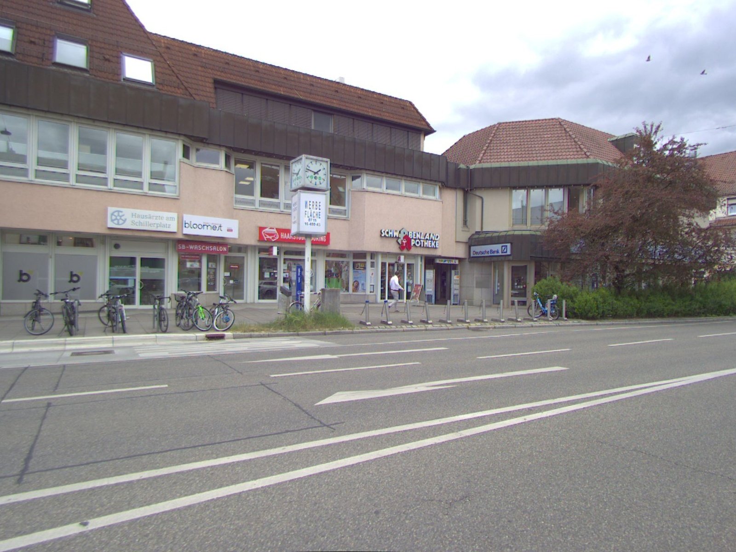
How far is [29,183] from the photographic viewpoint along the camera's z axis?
15558 mm

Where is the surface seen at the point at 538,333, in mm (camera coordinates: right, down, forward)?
(4986, 1614, 13440)

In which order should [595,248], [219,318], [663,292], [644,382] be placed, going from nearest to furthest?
[644,382]
[219,318]
[595,248]
[663,292]

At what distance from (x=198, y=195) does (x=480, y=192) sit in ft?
55.1

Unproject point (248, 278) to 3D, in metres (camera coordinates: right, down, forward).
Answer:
(-5.83, 0.14, 21.84)

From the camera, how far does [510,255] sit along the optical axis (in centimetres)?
2539

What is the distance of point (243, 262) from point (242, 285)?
3.61 feet

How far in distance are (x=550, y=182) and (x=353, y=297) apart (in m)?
13.4

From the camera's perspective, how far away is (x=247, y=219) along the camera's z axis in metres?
21.0

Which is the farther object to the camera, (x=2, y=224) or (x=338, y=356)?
(x=2, y=224)

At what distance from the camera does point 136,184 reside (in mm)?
17631

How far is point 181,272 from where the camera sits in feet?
71.2

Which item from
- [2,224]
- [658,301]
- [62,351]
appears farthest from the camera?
[658,301]

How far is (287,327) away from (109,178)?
9.75m

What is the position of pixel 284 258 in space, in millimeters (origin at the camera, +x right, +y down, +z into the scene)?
(-4276, -862, 22939)

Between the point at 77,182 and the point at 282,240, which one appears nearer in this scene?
the point at 77,182

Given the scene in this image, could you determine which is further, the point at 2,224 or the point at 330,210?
the point at 330,210

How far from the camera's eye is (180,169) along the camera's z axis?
60.2 ft

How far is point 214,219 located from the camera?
1924 cm

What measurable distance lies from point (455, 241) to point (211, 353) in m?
21.4

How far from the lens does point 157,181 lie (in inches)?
709

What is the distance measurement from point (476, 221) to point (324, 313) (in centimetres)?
1642

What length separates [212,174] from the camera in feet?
64.2
